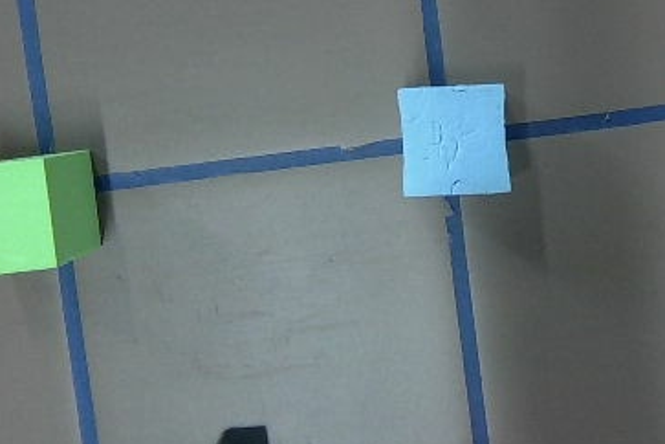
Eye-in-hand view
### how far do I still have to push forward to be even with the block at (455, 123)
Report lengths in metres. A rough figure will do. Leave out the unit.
0.31

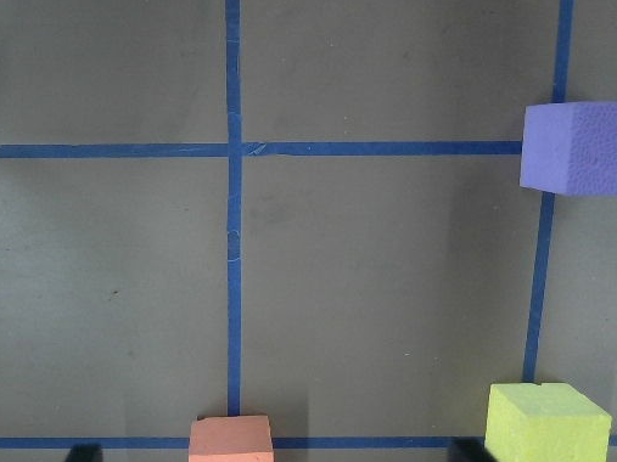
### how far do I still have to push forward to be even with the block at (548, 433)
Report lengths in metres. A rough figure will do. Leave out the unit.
0.23

